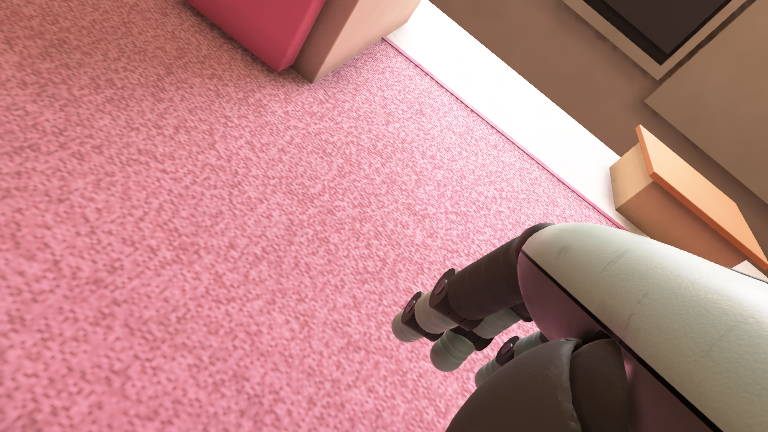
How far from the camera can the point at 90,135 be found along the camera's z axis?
0.35 m

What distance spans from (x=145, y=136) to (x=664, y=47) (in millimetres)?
2282

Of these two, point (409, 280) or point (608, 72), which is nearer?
point (409, 280)

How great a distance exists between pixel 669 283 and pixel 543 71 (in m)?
2.51

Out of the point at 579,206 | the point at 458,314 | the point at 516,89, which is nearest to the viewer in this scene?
the point at 458,314

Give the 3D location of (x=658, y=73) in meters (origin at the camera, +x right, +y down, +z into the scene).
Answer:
(1.210, -0.628, 2.127)

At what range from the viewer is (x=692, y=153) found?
7.658 ft

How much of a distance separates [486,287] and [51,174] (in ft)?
0.99

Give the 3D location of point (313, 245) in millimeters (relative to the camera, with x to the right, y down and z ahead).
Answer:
(-58, 24, 397)

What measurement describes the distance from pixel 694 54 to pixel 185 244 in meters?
2.38

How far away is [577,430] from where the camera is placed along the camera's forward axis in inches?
2.64

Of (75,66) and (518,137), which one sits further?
(518,137)

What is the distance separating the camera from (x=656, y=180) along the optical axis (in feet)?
2.60

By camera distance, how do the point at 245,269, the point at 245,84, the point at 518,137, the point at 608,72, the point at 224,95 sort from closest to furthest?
1. the point at 245,269
2. the point at 224,95
3. the point at 245,84
4. the point at 518,137
5. the point at 608,72

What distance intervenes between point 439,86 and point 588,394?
734mm

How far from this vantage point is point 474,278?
0.14 metres

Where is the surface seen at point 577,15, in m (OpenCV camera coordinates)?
(0.879, -0.911, 2.191)

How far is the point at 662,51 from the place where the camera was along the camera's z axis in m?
2.09

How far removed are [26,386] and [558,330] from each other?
258mm

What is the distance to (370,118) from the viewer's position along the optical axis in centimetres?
58.0

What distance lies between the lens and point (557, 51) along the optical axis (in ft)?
7.53

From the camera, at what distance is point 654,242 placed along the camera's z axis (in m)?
0.09

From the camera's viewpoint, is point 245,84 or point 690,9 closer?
point 245,84
